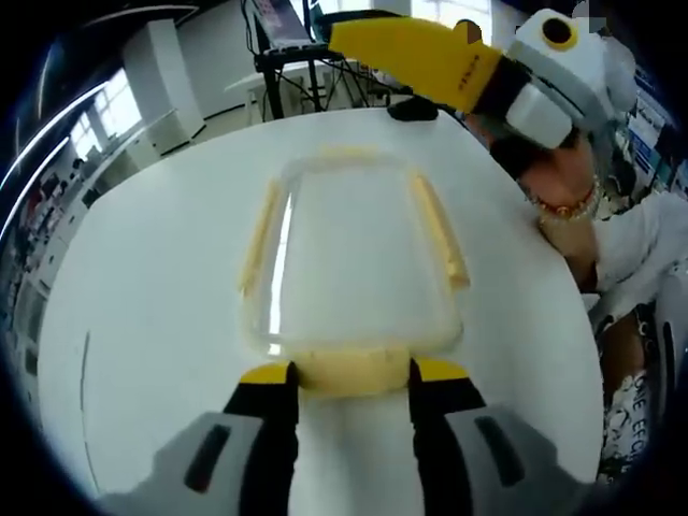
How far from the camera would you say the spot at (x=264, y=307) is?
0.146 m
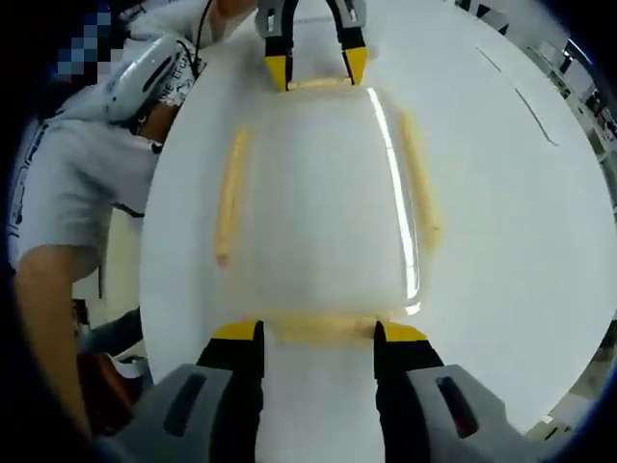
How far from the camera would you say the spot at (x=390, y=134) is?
0.150 m
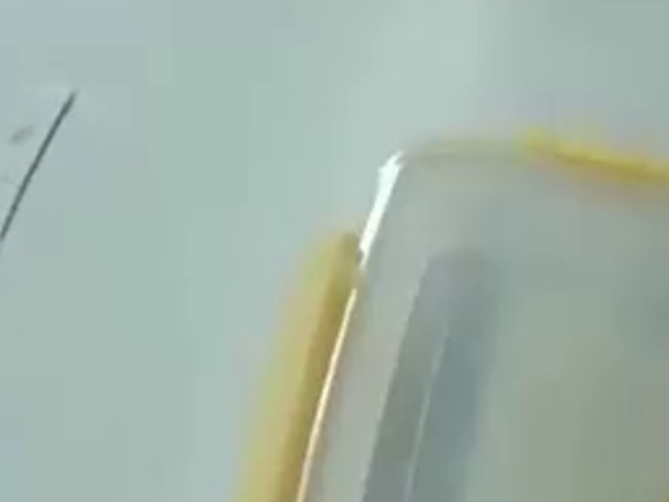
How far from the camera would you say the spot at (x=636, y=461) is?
0.171 m
